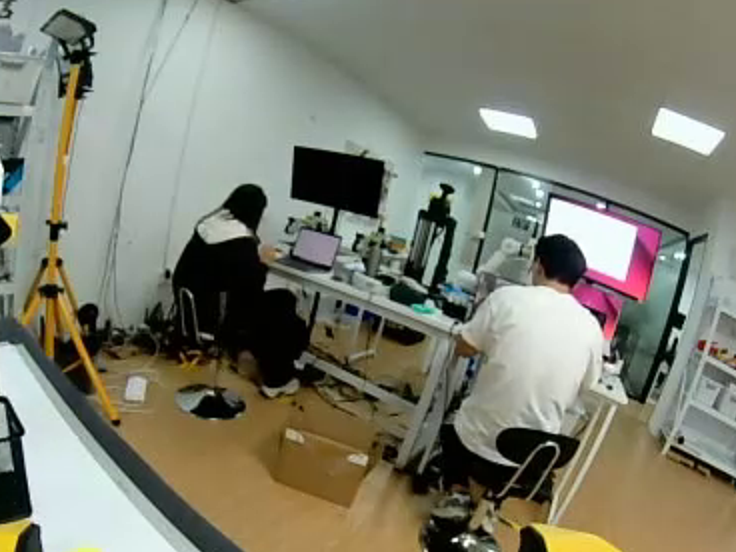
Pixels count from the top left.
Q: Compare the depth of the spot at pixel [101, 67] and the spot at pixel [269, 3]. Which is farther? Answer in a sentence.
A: Of the pair the spot at pixel [101, 67] and the spot at pixel [269, 3], the one farther out is the spot at pixel [269, 3].
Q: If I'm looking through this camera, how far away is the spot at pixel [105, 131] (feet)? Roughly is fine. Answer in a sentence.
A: Along the camera's viewing axis, the spot at pixel [105, 131] is 7 ft out.
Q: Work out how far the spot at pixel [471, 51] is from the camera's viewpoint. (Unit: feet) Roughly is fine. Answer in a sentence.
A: From the lens, the spot at pixel [471, 51] is about 10 ft away.
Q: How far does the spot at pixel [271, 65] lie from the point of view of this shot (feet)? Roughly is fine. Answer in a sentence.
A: From the viewpoint of this photo, the spot at pixel [271, 65] is 11 ft away.
